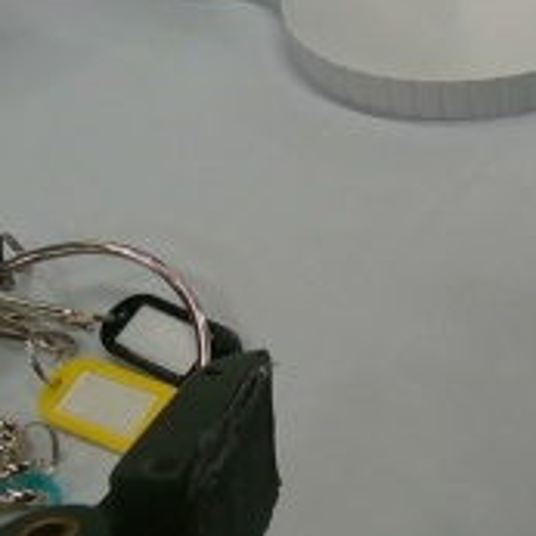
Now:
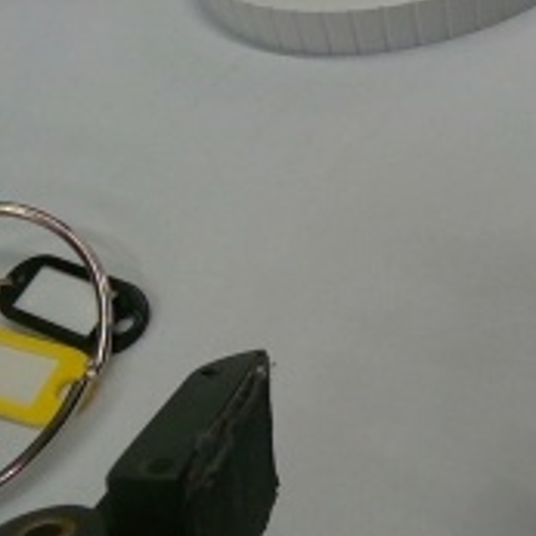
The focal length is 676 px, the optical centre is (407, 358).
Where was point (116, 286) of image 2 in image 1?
[213, 329]
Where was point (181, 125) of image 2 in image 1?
[274, 178]
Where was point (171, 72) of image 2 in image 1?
[266, 127]
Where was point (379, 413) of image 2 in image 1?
[461, 469]
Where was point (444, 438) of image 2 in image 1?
[524, 498]
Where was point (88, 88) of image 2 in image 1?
[187, 137]
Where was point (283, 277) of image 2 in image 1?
[370, 330]
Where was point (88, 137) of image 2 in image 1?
[186, 184]
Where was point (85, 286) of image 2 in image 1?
[183, 327]
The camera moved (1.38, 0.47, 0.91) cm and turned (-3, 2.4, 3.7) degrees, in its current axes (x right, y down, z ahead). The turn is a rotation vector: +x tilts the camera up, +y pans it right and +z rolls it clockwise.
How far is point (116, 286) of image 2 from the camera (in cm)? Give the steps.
Match in image 1: (213, 329)
Lens distortion: small
With the camera's turn undone = (213, 329) rotated by (3, -2.4, -3.7) degrees = (179, 307)
Disparity in x = 179 - 116 = 63 px
Pixels from centre = 179 - 407 = -228 px
Depth = (focal length * move right - pixels from centre * move ahead) / disparity = (676 * 1.38 - (-228) * 0.91) / 63 = (932.88 - (-207.48)) / 63 = 1140.36 / 63 = 18.1 cm
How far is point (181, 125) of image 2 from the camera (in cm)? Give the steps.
Match in image 1: (274, 178)
Lens distortion: small
With the camera's turn undone = (274, 178) rotated by (3, -2.4, -3.7) degrees = (229, 148)
Disparity in x = 229 - 181 = 48 px
Pixels from centre = 229 - 407 = -178 px
Depth = (focal length * move right - pixels from centre * move ahead) / disparity = (676 * 1.38 - (-178) * 0.91) / 48 = (932.88 - (-161.98)) / 48 = 1094.86 / 48 = 22.8 cm
